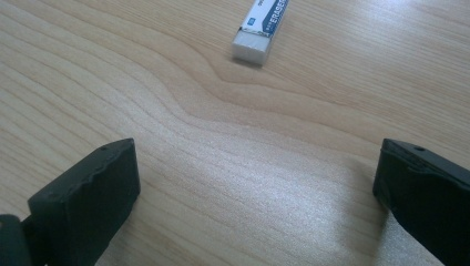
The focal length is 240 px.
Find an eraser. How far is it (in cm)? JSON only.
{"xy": [262, 28], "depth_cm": 12.2}
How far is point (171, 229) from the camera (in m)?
0.090
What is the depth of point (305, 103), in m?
0.115
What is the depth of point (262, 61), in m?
0.122
